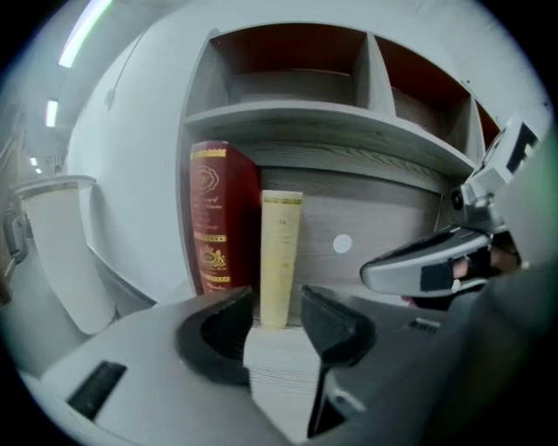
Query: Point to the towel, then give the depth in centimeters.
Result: no towel in view
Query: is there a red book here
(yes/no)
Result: yes
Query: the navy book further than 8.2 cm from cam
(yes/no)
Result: navy book not found
